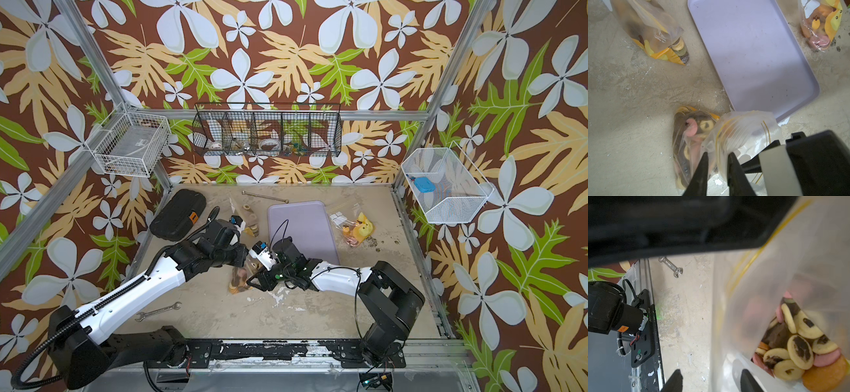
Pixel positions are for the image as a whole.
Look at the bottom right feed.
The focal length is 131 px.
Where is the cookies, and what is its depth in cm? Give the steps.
Location: (801, 347)
Endpoints: (789, 356), (811, 348)
Apparent size = √((811 - 789)² + (356 - 348)²) = 23 px
Real size ≈ 2.1 cm
Depth = focal length · real size / apparent size = 131 · 2.1 / 23 = 12.0 cm
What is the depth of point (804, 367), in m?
0.120
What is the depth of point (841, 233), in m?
0.173
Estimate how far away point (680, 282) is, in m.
0.331
